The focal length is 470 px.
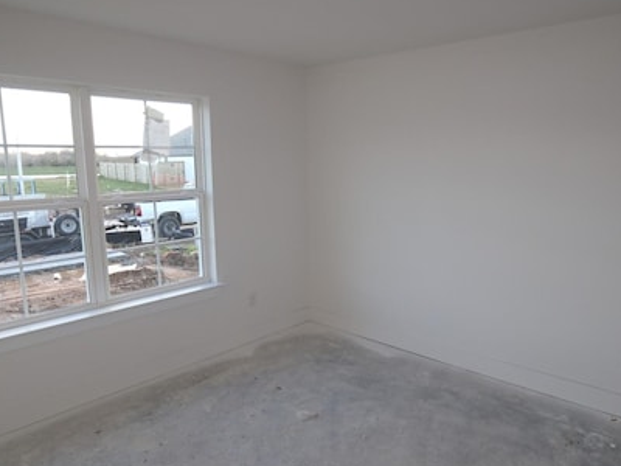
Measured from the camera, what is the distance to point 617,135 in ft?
8.50

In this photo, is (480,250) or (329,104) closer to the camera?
(480,250)

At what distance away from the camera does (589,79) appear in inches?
105

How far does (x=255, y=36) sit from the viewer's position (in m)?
3.05

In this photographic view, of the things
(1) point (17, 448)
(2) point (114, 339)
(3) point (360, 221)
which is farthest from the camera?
(3) point (360, 221)

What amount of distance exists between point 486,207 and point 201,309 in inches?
87.9

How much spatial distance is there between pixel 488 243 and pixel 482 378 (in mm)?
960

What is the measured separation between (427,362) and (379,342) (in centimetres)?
51

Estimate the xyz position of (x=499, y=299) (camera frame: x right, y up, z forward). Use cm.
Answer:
(131, -46, 319)

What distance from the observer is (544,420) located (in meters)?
2.71

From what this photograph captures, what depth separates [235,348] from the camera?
385 cm

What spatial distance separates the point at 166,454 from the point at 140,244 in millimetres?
1448

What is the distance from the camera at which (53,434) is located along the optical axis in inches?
107

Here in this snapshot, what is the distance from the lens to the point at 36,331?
2.79 meters

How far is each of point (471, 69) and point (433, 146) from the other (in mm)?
580

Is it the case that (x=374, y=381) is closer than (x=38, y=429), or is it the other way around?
(x=38, y=429)

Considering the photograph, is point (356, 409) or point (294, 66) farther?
point (294, 66)

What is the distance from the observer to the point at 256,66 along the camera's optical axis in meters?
3.73

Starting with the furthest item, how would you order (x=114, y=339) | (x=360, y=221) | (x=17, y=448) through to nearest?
(x=360, y=221), (x=114, y=339), (x=17, y=448)

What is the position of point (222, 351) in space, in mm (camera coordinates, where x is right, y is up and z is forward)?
(-693, -948, 3763)

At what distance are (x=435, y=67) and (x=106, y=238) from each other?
2555mm

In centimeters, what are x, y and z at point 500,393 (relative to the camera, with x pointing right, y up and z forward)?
(126, -106, 304)

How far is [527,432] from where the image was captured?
2.59 meters
